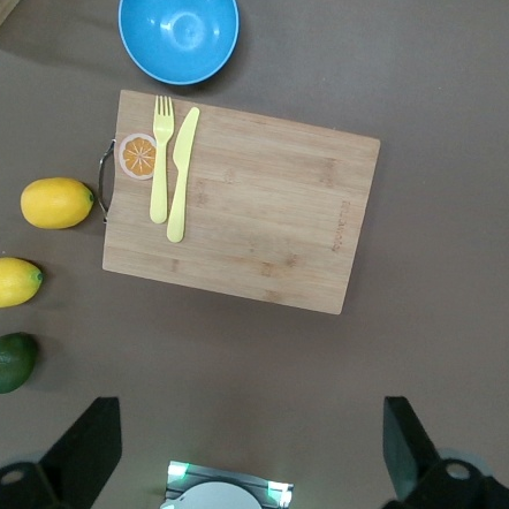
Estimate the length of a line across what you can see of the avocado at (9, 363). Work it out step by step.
Physical size ≈ 7.7 cm
Edges: (9, 334), (9, 392)
Size in pixels = 392 - 334 = 58 px
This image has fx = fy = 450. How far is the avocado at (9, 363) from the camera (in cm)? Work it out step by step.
Depth = focal length · physical size / size in pixels = 450 · 7.7 / 58 = 59.7 cm
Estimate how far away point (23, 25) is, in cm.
54.9
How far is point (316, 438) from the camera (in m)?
0.660
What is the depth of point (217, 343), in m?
0.631
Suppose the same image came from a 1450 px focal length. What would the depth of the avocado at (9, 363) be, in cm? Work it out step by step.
Depth = focal length · physical size / size in pixels = 1450 · 7.7 / 58 = 192.5 cm
